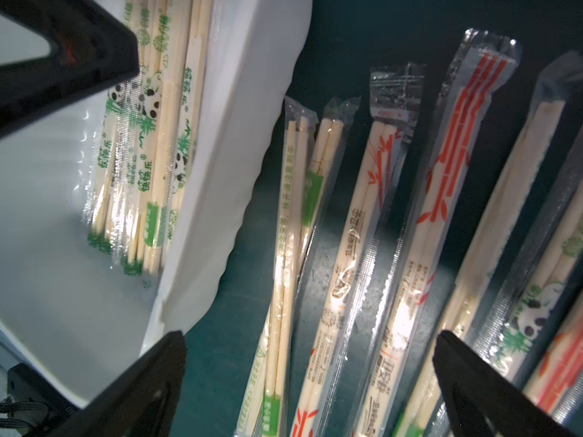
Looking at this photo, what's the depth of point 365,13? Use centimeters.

11.8 cm.

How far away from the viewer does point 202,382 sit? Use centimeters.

20.3 cm.

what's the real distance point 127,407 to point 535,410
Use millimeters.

99 mm.

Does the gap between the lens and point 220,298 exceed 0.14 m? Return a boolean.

True

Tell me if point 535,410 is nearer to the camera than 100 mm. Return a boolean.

True

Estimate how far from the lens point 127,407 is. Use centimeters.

7.4 cm.

